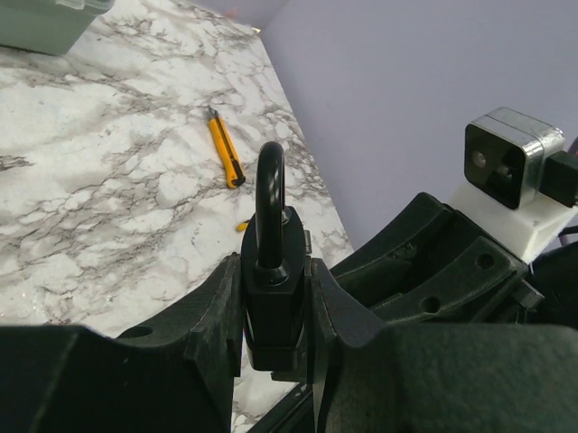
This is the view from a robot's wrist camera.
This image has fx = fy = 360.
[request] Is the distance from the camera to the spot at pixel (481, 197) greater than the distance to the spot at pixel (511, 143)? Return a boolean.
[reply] true
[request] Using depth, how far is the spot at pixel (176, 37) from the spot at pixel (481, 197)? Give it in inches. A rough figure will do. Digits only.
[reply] 24
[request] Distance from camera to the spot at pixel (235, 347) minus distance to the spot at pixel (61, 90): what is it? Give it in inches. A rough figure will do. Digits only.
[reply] -13
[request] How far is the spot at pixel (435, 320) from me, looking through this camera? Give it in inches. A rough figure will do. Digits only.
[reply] 7
